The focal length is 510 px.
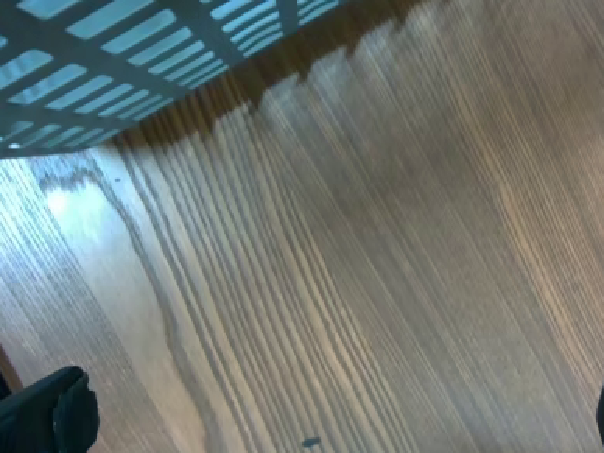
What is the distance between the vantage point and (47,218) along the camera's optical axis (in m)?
0.357

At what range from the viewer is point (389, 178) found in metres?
0.337

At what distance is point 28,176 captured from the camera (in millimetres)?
356

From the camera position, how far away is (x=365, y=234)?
341 mm

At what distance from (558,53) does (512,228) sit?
0.122 metres

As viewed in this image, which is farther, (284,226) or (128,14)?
(284,226)

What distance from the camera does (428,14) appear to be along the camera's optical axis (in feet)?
1.079

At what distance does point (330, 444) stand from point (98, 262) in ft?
0.663

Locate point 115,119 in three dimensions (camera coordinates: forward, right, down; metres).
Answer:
(0.278, -0.098, -0.057)

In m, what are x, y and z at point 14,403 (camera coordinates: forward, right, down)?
(0.082, -0.044, 0.027)

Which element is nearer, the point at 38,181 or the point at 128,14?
the point at 128,14

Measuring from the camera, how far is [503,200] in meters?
0.333

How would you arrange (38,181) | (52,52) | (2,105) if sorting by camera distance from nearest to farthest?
(52,52) → (2,105) → (38,181)

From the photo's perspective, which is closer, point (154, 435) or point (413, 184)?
point (413, 184)

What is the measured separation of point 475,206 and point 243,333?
180 millimetres

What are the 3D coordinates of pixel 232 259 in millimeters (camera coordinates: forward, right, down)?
(349, -46, 22)

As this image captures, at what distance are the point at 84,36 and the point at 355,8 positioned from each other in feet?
0.719

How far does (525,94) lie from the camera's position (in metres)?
0.327

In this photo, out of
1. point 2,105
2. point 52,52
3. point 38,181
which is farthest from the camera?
point 38,181

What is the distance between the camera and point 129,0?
151 mm

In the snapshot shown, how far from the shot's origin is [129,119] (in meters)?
0.296

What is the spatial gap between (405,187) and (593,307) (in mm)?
156

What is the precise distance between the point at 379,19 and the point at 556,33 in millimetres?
121
